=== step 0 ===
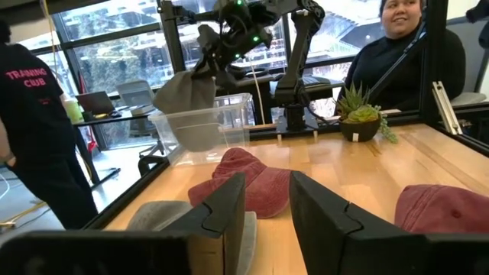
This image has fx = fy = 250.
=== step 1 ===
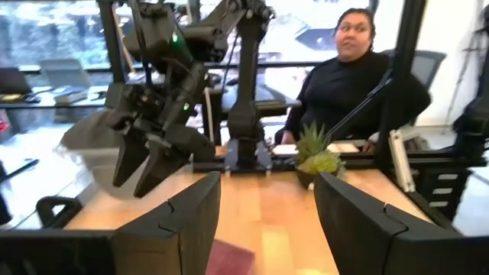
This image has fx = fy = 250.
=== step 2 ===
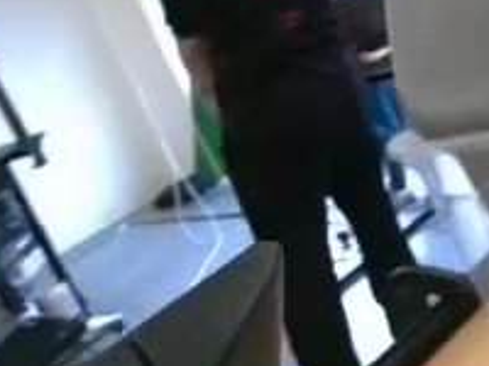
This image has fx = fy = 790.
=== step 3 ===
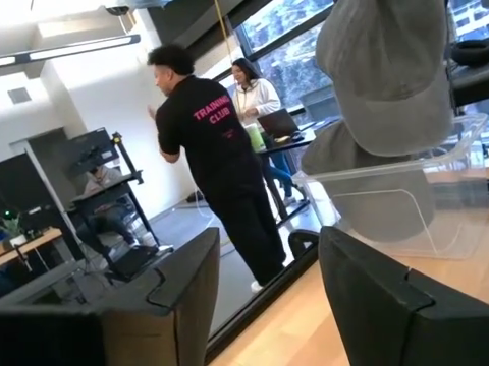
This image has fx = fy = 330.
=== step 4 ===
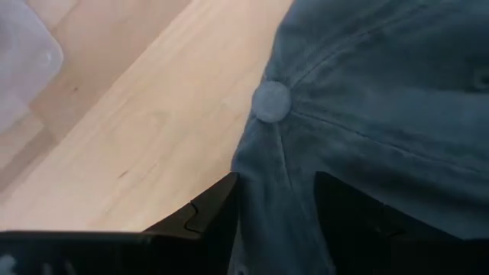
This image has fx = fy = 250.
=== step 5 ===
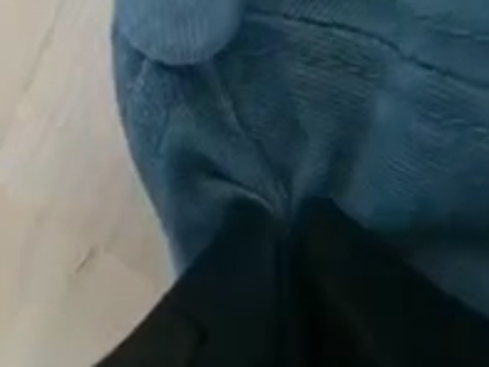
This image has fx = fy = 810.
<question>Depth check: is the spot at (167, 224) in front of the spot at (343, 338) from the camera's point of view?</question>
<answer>No</answer>
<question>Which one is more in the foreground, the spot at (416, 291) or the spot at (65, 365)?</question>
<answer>The spot at (416, 291)</answer>
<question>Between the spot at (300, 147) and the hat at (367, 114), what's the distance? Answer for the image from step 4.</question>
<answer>1.3 inches</answer>
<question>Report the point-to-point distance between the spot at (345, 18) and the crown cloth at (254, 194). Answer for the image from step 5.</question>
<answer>1.0 inches</answer>
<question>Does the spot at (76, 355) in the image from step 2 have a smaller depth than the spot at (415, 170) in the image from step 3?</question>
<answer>No</answer>
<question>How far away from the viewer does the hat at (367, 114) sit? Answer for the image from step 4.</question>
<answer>4.2 inches</answer>
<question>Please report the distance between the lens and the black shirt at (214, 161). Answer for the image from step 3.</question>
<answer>63.3 inches</answer>
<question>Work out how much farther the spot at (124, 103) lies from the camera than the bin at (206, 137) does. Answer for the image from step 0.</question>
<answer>105.2 inches</answer>
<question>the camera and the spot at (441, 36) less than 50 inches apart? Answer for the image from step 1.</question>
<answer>No</answer>
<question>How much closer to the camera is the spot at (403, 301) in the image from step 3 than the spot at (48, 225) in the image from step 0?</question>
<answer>84.2 inches</answer>
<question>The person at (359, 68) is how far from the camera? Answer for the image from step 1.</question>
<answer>43.7 inches</answer>
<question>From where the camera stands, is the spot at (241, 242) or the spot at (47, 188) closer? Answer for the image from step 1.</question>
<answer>The spot at (241, 242)</answer>
